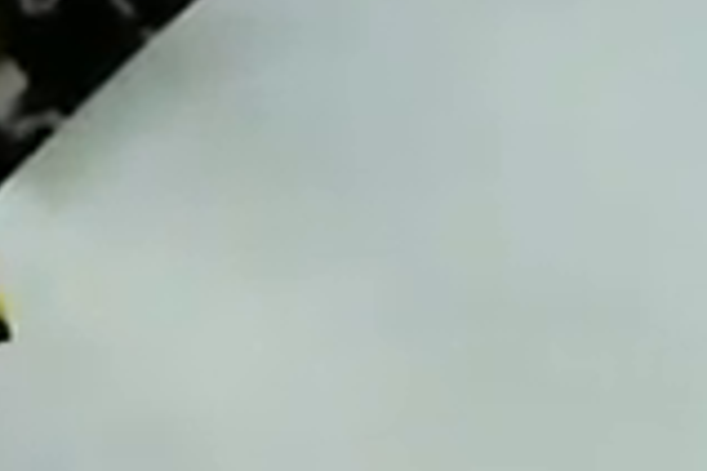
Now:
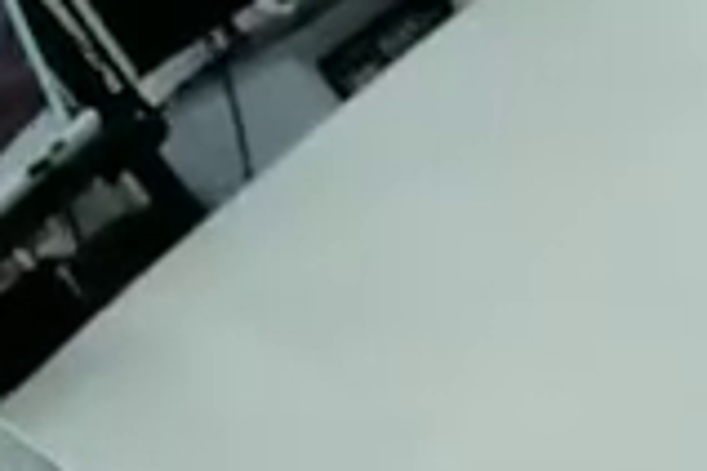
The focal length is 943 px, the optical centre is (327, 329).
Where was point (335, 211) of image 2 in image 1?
out of view
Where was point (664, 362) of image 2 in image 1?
out of view
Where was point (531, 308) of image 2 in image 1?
out of view
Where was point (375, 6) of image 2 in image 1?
out of view
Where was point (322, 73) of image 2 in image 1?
out of view
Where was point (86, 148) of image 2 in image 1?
out of view
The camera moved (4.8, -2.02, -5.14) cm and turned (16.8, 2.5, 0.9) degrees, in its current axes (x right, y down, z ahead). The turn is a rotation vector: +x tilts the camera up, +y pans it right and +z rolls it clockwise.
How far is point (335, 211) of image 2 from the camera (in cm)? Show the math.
In image 1: out of view, so can't triangulate
Depth ~ 51.7 cm
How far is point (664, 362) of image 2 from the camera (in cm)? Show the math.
In image 1: out of view, so can't triangulate
Depth ~ 22.3 cm
